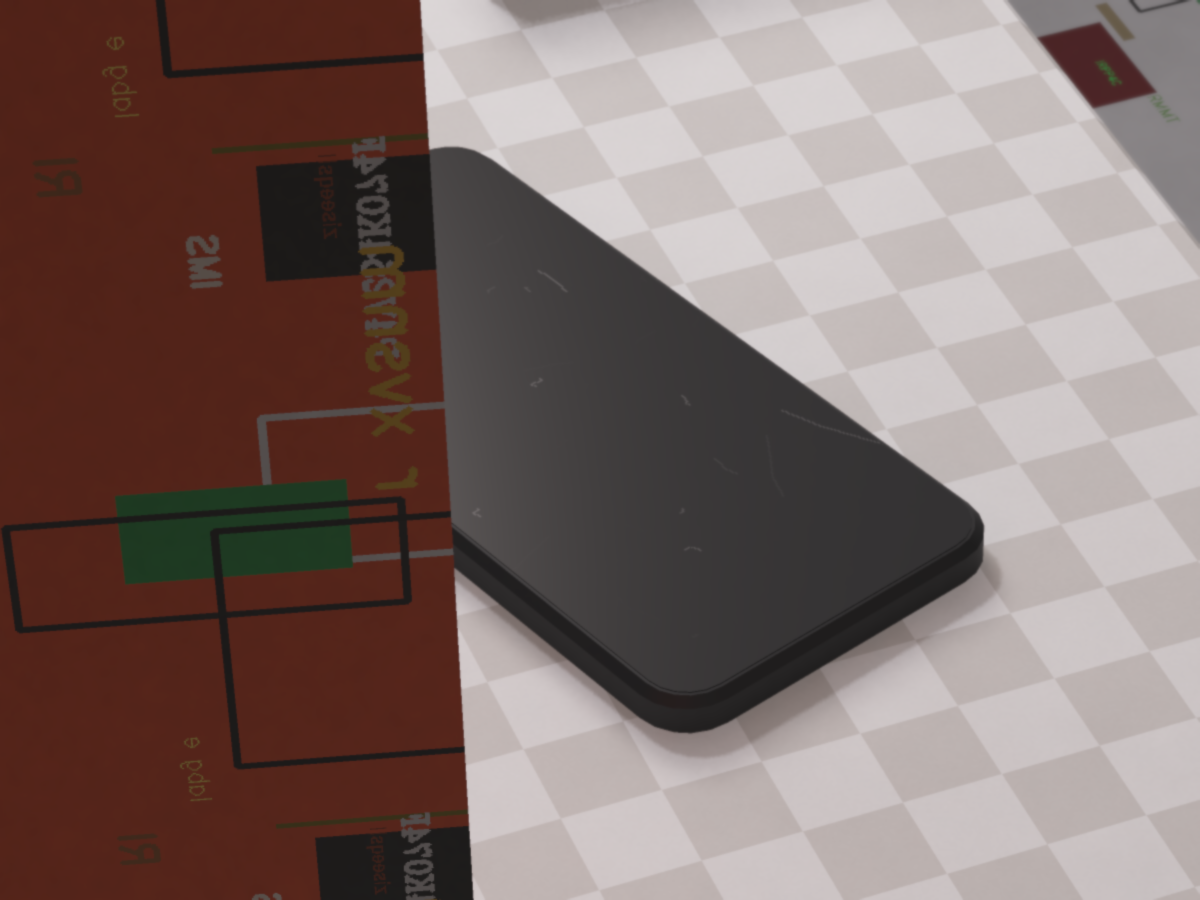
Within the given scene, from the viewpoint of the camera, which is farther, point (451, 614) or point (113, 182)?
point (451, 614)

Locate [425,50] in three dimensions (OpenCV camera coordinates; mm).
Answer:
(-32, -73, 881)

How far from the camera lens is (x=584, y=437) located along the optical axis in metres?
0.782

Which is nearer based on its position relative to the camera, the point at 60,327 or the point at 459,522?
the point at 60,327

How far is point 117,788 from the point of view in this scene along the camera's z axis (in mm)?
447

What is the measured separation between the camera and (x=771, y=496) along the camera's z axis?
0.769m

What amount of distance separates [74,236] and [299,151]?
21 mm

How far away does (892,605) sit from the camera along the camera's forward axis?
0.752 metres

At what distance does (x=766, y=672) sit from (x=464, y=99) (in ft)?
0.555

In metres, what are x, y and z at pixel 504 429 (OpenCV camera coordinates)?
(-0.016, -0.003, 0.784)

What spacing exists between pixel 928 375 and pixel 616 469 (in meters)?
0.062

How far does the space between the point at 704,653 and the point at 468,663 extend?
0.127 ft

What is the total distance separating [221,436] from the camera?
0.421 meters

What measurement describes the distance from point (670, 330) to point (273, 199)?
400 millimetres

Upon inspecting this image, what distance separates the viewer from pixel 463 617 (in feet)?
2.498

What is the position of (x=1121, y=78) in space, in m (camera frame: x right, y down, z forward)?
(0.260, -0.185, 2.396)

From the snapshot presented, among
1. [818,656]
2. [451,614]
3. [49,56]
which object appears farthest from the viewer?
[818,656]

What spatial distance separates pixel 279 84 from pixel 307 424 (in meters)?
0.037

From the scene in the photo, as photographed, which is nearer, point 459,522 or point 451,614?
point 451,614

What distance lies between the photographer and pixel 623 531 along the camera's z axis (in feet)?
2.506

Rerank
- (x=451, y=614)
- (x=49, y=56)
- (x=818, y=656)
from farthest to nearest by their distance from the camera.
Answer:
(x=818, y=656) → (x=451, y=614) → (x=49, y=56)

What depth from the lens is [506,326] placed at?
31.68 inches

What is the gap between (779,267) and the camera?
828 millimetres
